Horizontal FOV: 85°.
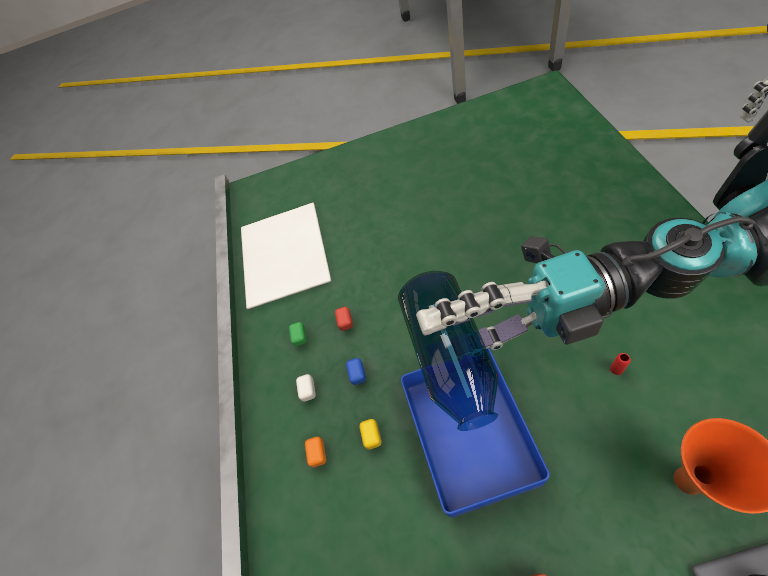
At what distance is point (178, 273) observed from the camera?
2254 mm

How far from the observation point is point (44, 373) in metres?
2.069

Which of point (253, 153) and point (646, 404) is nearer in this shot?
point (646, 404)

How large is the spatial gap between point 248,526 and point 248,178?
2.889 feet

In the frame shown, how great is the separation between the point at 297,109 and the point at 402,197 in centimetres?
220.5

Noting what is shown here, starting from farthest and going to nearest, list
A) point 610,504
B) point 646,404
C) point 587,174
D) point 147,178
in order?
1. point 147,178
2. point 587,174
3. point 646,404
4. point 610,504

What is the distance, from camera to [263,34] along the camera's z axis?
142.51 inches

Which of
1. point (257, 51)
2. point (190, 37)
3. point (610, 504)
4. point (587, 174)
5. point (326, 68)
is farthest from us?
point (190, 37)

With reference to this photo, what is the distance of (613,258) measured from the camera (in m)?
0.420

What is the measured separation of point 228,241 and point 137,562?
129.8cm

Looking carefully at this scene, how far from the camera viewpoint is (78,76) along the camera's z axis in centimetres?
394.9

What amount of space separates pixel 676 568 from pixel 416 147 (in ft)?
3.216

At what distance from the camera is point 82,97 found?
3684 millimetres

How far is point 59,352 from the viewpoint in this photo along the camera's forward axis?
2123 mm

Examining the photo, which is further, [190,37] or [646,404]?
[190,37]

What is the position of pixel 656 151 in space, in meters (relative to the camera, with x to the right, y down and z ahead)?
(1.325, -0.664, 2.031)

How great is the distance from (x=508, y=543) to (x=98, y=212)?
3.045 metres

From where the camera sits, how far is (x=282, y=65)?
3.222m

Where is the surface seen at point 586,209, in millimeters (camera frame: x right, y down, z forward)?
(433, -168, 893)

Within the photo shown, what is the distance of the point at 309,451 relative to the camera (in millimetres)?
709

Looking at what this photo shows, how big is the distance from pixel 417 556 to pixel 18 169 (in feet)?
13.433

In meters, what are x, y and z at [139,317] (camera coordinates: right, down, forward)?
(-1.253, 0.151, 2.140)

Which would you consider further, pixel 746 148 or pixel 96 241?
pixel 96 241
